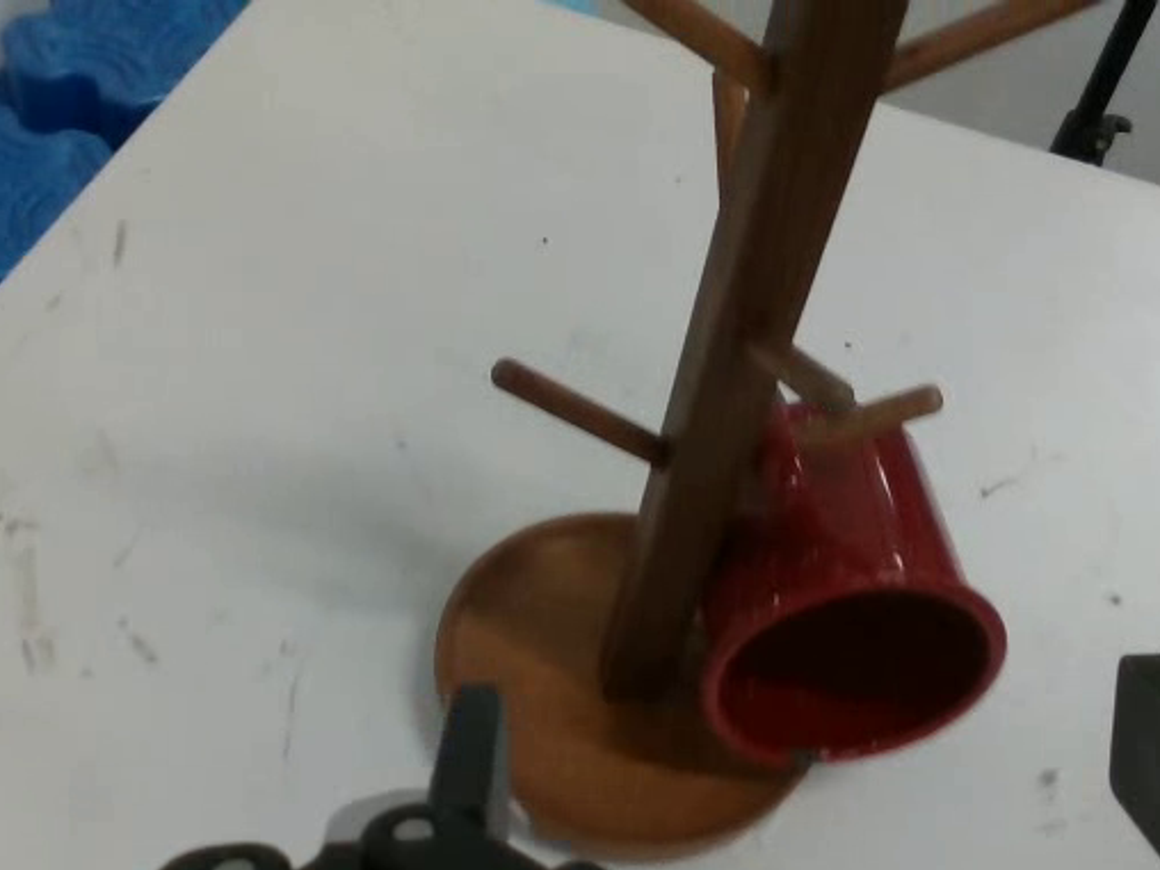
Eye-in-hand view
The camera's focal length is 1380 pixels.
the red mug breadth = 9.5 cm
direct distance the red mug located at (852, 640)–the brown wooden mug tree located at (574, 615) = 10.5 cm
